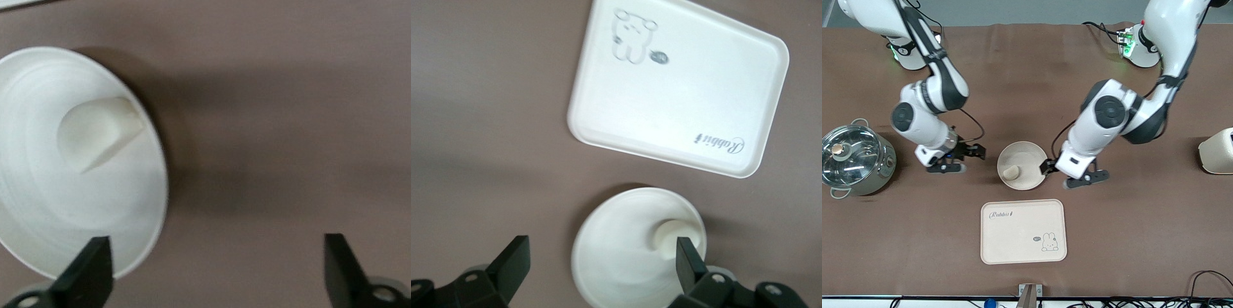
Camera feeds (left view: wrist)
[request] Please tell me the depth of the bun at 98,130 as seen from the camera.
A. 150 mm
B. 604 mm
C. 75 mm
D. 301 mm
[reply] D
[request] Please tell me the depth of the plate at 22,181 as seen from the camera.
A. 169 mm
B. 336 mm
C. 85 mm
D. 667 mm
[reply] B
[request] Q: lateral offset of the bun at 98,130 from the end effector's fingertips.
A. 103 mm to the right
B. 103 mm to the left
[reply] B
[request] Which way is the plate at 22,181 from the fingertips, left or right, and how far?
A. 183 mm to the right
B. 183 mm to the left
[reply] B
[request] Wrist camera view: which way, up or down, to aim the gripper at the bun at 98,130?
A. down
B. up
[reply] B
